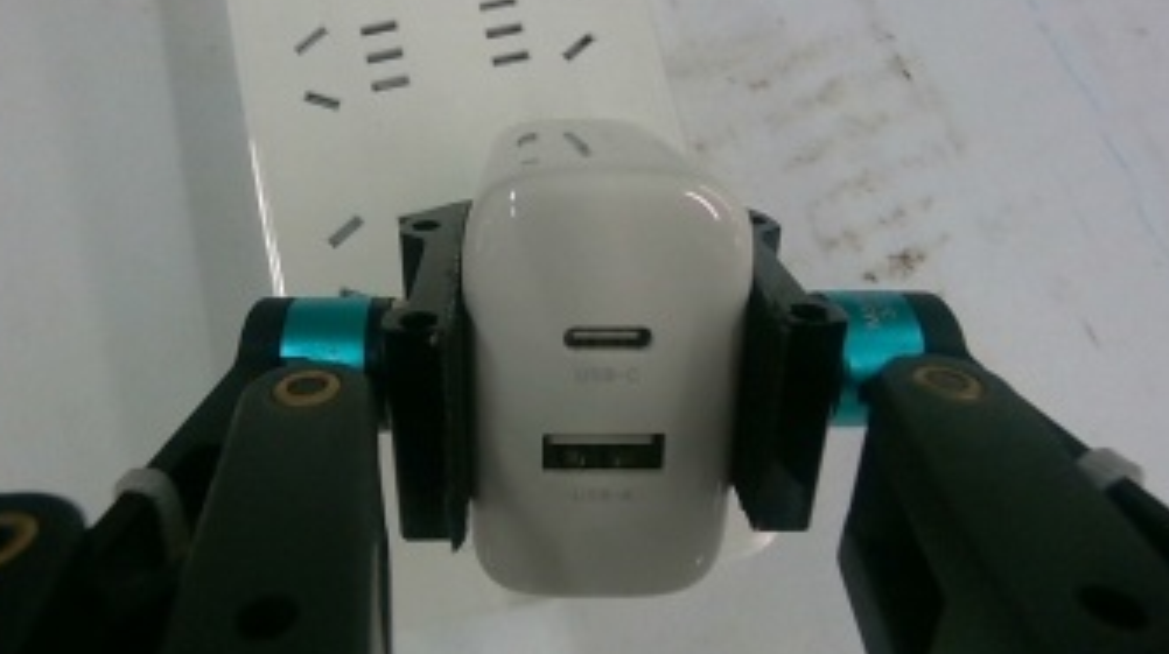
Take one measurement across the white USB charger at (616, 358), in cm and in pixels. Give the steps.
Real size ~ 3.2 cm
Endpoints: (474, 358), (740, 358)
Size in the image = 740 - 474 = 266 px
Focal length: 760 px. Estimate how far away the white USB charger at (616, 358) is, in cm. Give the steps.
Distance = focal length * real size / size in the image = 760 * 3.2 / 266 = 9.1 cm
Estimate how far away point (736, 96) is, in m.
0.186
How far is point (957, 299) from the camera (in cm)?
17.7
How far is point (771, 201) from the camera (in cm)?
18.2
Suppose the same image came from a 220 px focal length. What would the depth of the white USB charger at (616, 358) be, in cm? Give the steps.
Distance = focal length * real size / size in the image = 220 * 3.2 / 266 = 2.6 cm
